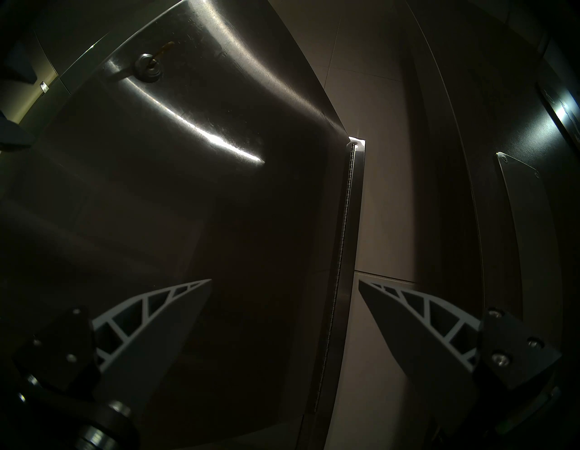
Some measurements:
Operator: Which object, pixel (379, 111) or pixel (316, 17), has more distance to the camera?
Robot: pixel (316, 17)
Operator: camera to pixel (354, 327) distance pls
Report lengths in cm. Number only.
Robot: 34.4
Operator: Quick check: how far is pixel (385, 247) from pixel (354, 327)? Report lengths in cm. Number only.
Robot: 15.4
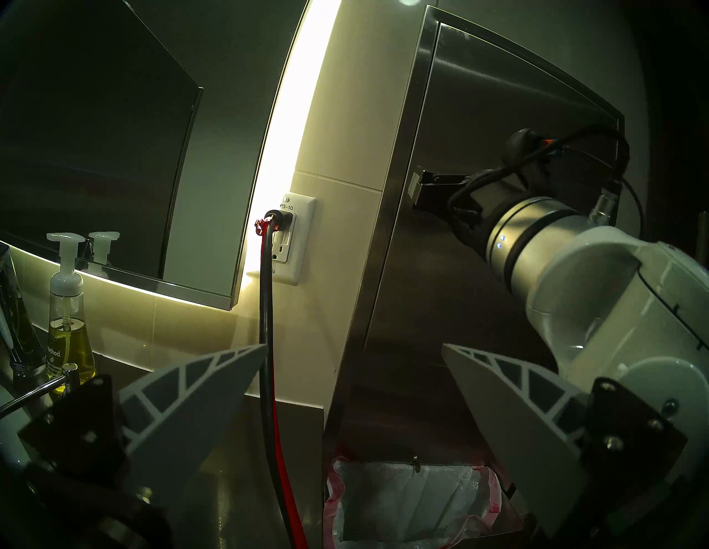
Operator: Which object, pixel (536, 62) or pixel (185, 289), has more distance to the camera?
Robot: pixel (536, 62)
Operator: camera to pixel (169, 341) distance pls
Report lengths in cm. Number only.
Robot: 36.9
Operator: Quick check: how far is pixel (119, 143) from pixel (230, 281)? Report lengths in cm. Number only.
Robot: 22.1
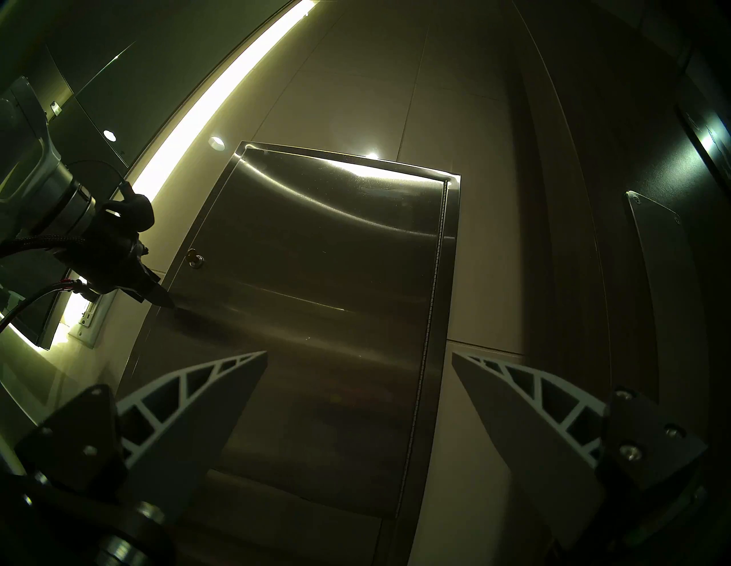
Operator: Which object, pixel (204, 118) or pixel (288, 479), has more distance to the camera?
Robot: pixel (204, 118)
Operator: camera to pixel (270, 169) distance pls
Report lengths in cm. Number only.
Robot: 51.6
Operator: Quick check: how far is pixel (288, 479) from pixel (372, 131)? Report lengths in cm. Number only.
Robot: 62.0
